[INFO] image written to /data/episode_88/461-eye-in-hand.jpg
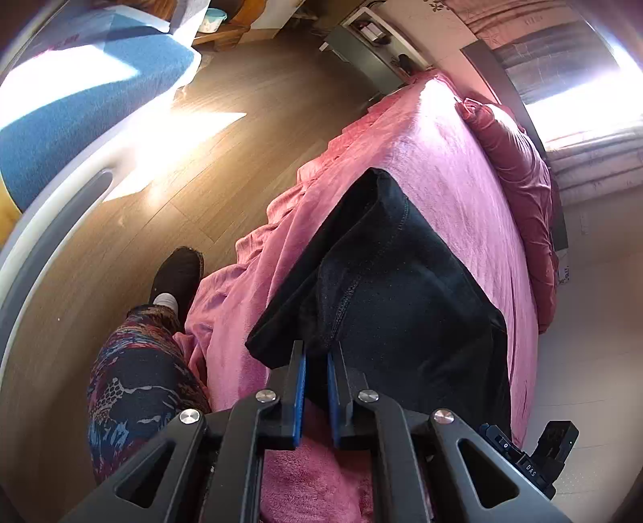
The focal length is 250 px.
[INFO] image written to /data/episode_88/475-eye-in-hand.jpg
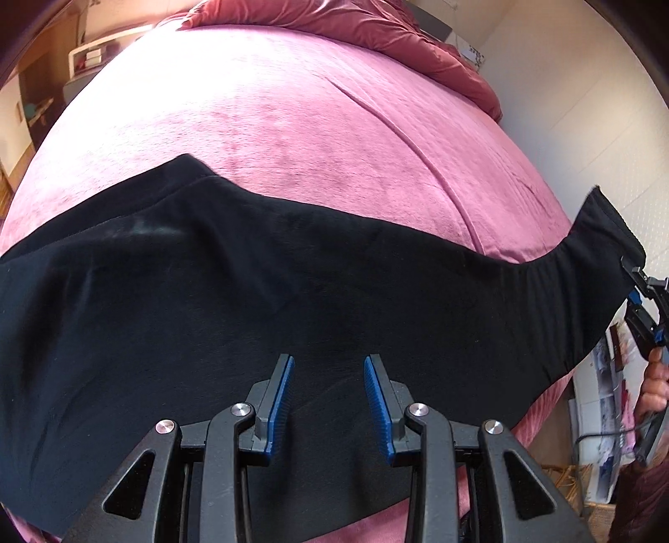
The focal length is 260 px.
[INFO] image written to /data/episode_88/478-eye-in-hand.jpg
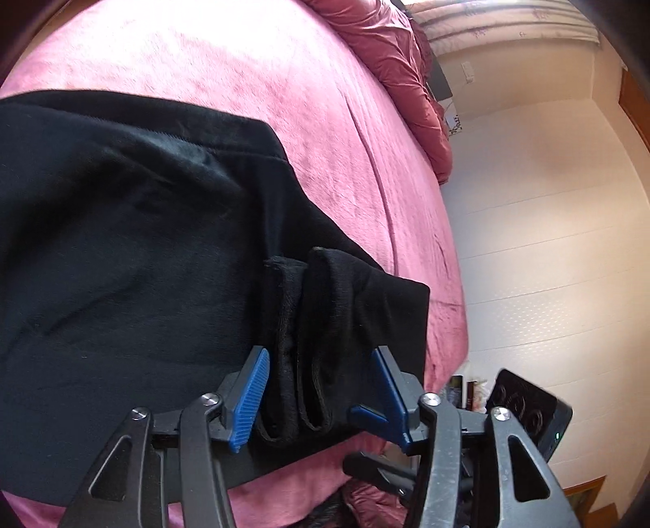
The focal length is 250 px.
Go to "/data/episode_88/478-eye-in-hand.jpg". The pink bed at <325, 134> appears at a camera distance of 28.6 cm.
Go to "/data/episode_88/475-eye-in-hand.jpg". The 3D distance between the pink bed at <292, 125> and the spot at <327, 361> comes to 23.6 cm.
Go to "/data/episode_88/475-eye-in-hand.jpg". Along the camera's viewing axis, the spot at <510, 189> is 42.9 cm out.
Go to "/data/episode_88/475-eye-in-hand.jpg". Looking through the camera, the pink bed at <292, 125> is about 23.0 cm away.
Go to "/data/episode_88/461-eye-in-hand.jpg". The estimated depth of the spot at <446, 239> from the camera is 29.9 cm.
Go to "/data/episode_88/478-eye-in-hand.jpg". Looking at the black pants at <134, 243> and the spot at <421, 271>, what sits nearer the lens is the black pants at <134, 243>.
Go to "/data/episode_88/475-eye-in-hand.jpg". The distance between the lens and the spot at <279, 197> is 18.0 cm.
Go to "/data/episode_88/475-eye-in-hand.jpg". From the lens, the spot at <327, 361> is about 14.5 cm away.
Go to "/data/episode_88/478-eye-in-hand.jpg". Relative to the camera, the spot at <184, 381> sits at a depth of 11.1 cm.
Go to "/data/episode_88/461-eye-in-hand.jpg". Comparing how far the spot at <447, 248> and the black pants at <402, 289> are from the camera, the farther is the spot at <447, 248>.
